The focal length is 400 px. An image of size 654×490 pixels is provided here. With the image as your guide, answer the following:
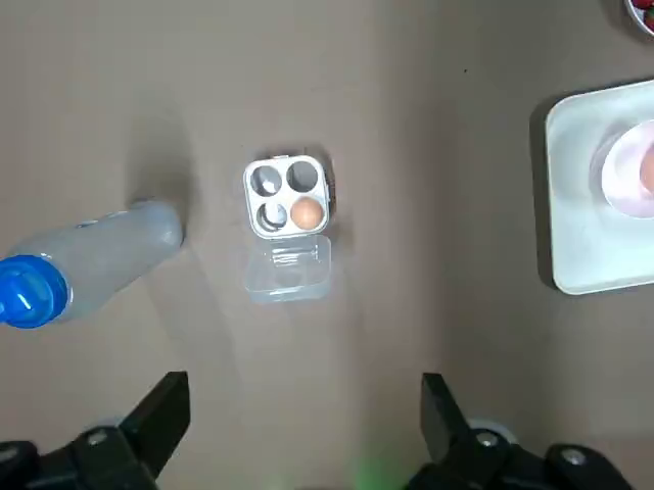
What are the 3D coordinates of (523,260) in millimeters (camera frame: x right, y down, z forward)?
(272, 14, 550)

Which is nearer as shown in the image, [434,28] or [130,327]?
[434,28]

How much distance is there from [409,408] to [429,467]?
0.584 meters

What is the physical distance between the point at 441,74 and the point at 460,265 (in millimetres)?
254

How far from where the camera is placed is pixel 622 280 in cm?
55.0

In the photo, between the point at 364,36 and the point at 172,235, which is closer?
the point at 364,36

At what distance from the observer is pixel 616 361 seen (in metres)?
0.584

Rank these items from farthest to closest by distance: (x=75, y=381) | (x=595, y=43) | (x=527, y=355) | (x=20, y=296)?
(x=75, y=381)
(x=527, y=355)
(x=595, y=43)
(x=20, y=296)

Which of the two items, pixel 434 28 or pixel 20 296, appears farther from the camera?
pixel 434 28

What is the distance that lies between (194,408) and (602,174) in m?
0.665

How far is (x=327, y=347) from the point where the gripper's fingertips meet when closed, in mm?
449

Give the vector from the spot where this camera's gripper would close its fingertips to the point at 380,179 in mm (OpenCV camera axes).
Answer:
(77, -146, 373)

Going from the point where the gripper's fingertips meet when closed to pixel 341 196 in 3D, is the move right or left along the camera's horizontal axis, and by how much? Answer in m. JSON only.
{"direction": "right", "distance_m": 0.026}

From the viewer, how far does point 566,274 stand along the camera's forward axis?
550 mm

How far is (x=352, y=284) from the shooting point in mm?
569

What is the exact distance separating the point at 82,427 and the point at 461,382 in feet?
2.016

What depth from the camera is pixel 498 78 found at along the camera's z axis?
491 millimetres

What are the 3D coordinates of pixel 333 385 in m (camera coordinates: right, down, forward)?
(0.008, 0.208, 0.610)

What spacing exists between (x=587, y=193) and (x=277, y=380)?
0.513m

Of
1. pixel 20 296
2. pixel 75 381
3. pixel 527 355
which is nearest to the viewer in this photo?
pixel 20 296

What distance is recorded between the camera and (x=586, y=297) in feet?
1.841

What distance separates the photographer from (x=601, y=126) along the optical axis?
500mm

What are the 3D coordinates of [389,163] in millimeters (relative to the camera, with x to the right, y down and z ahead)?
(81, -115, 524)

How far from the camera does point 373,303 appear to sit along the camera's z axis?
57.4 cm

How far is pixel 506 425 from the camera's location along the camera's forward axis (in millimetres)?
616

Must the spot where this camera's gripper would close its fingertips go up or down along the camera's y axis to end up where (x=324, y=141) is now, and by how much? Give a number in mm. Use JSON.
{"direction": "up", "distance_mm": 194}

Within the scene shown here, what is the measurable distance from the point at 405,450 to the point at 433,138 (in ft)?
1.588
